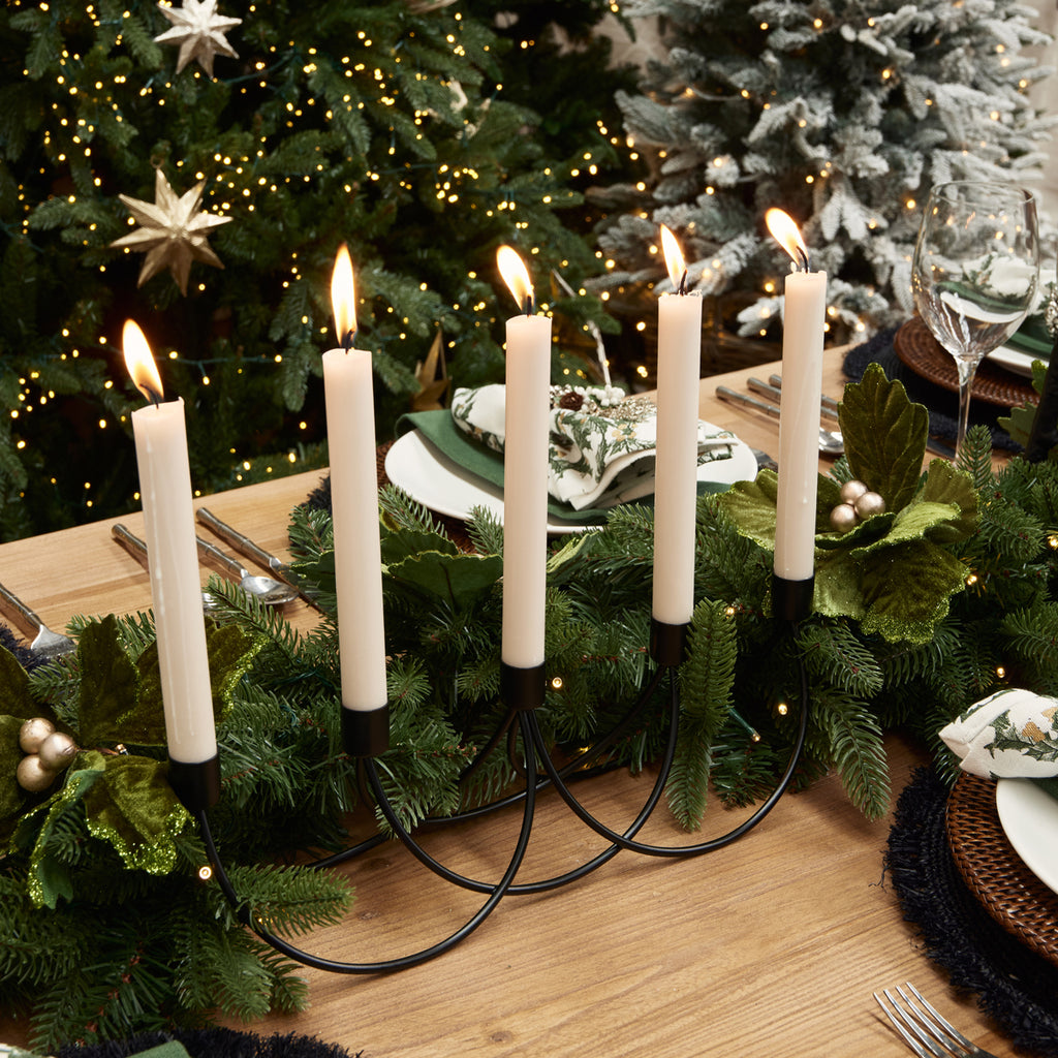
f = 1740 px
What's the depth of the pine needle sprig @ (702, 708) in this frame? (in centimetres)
108.8cm
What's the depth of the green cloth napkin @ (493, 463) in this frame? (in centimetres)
142.2cm
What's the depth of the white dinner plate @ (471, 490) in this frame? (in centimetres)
139.7cm
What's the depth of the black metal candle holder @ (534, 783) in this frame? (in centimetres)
97.8cm
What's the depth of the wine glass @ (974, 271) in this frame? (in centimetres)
133.7cm
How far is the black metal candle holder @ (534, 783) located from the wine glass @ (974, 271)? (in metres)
0.600m
